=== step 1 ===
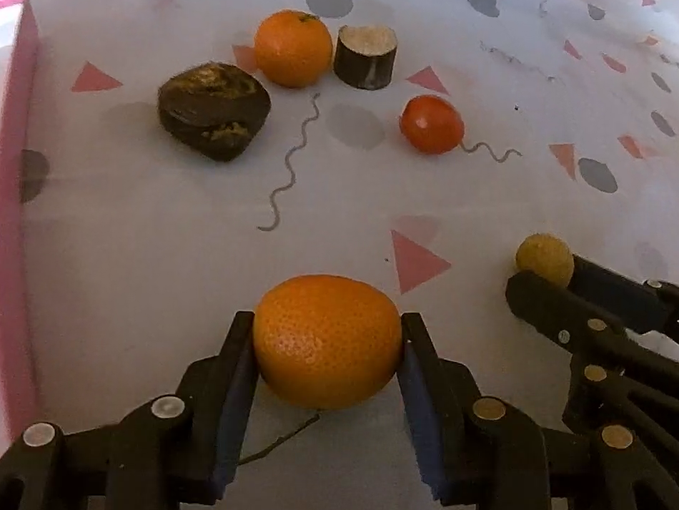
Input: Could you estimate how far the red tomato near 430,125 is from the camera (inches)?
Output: 7.6 inches.
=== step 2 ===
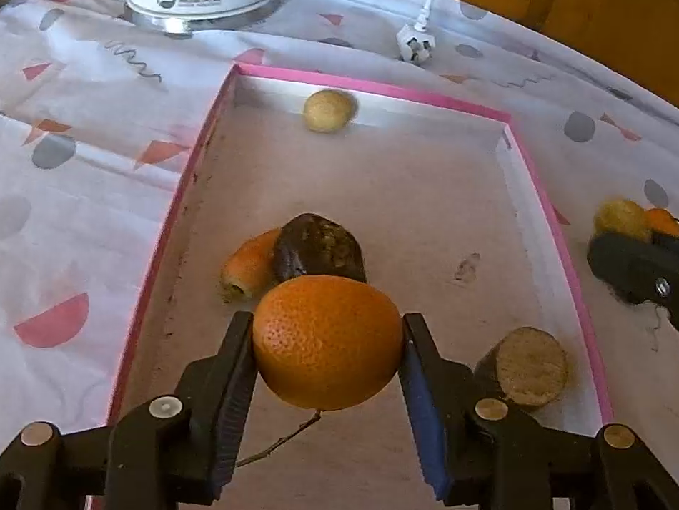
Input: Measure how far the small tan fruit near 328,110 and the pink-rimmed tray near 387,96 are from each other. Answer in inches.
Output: 1.7 inches.
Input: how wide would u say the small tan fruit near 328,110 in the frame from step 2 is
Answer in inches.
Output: 1.4 inches.
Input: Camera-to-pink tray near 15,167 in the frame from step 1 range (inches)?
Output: 5.4 inches.
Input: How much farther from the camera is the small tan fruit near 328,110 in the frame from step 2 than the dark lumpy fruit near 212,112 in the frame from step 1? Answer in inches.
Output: 3.7 inches.
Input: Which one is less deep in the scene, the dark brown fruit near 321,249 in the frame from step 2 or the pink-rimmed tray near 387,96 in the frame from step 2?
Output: The dark brown fruit.
